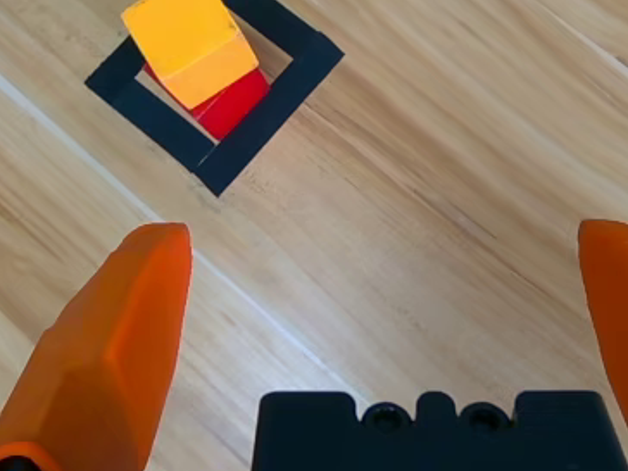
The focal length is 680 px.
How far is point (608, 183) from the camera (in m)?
0.34
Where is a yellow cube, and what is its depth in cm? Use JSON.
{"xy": [190, 35], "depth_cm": 28.3}
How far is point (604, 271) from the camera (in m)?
0.14
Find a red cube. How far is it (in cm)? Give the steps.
Position in the image: (230, 97)
Opposite edges: (204, 127), (268, 84)
Apparent size = sqrt((268 - 204)^2 + (127 - 84)^2) = 77 px
Physical size ≈ 4.0 cm
Distance from the camera = focal length * physical size / apparent size = 680 * 4.0 / 77 = 35.3 cm
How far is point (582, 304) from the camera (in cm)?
33.3
